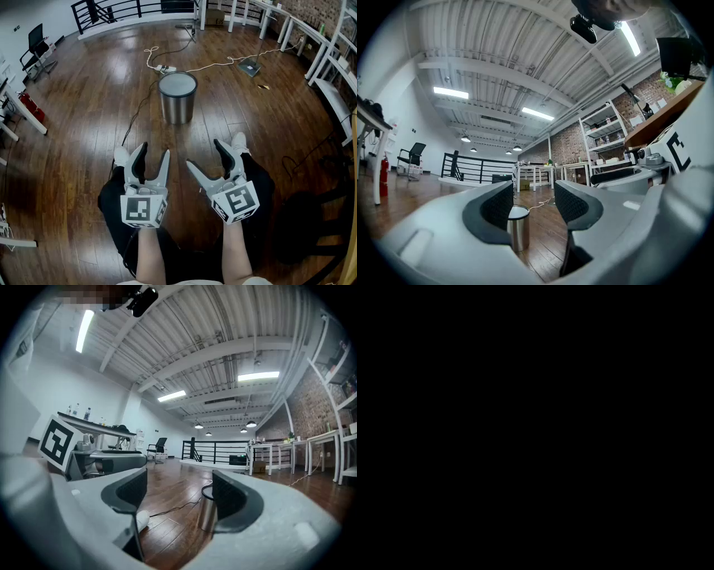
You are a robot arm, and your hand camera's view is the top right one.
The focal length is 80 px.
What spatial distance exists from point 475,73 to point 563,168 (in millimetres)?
4392

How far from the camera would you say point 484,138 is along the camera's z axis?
237.53 inches

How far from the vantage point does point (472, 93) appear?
7.708 feet

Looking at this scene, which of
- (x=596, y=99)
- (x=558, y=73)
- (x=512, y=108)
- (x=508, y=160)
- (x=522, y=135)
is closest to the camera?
(x=558, y=73)

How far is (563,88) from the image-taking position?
2.411 m

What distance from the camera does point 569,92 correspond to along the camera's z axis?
254.2 cm

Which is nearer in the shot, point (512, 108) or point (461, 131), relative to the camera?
point (512, 108)

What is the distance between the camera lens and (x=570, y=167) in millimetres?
2400

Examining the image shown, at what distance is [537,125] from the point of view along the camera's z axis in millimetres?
4116

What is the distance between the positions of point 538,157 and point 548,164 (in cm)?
214.0

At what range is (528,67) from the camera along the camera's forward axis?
180.2 cm

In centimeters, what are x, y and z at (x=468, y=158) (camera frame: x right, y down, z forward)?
(-231.8, 62.7, 248.3)

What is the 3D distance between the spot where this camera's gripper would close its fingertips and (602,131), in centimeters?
243.0

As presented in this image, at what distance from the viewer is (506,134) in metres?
5.248

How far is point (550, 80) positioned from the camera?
2181 mm

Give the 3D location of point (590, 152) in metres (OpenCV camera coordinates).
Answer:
(1.729, 0.363, 2.330)

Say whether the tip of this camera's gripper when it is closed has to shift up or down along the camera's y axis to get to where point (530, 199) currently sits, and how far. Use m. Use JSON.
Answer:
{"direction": "down", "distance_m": 1.141}

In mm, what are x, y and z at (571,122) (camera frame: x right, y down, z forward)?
(1555, -776, 3311)

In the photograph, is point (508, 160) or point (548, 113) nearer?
point (548, 113)

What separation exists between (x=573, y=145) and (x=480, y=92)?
3.913 m

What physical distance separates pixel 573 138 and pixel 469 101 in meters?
4.361

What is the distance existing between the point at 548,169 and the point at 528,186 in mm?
964

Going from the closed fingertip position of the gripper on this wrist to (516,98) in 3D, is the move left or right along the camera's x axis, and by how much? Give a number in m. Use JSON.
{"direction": "left", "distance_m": 0.680}

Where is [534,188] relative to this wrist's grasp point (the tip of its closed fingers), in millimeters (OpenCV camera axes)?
(-14, 1391, 2219)

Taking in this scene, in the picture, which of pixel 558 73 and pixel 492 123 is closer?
pixel 558 73

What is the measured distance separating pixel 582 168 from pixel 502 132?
470.6 cm

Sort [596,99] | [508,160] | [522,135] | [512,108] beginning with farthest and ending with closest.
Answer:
1. [508,160]
2. [522,135]
3. [512,108]
4. [596,99]
